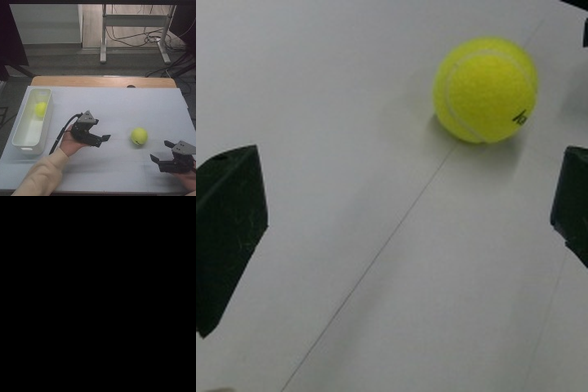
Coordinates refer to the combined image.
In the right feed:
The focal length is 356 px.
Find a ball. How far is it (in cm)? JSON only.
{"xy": [486, 90], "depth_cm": 20.2}
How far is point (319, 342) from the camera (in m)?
0.163
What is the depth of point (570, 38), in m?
0.361
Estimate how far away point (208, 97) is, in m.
0.239
